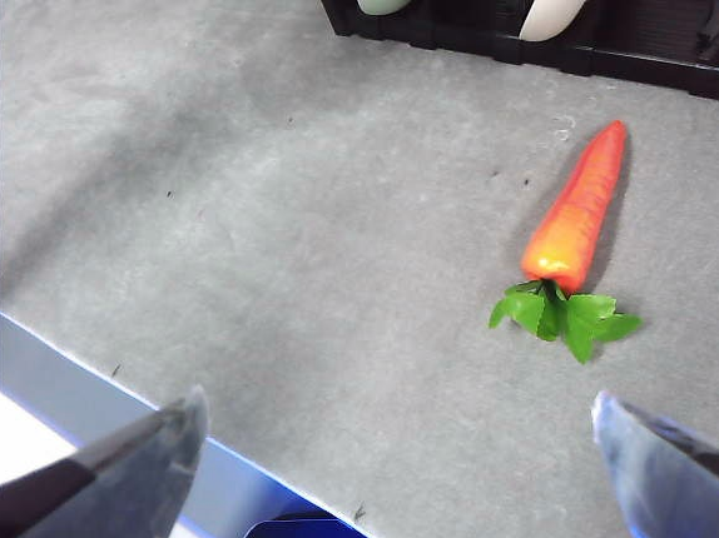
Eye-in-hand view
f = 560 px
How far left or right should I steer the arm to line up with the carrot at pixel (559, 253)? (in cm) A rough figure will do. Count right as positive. 9
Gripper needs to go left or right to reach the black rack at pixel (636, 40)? right
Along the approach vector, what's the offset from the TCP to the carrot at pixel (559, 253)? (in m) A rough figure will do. 0.21
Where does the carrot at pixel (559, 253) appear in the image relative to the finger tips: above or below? above
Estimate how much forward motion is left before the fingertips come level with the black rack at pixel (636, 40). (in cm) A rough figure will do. 35
